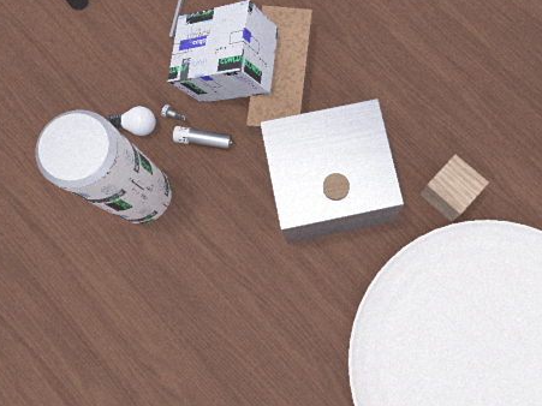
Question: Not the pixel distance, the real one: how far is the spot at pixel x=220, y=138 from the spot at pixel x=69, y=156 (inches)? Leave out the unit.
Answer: 5.9

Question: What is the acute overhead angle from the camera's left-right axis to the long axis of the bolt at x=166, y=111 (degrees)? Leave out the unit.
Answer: 25

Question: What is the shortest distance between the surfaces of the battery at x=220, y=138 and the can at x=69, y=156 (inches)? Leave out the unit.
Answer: 1.1

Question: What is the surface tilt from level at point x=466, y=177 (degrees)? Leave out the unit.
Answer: 0

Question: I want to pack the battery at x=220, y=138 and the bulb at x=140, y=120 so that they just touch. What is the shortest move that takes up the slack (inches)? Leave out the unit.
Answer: 0.7

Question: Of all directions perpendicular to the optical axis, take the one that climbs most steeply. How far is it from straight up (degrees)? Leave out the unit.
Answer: 76

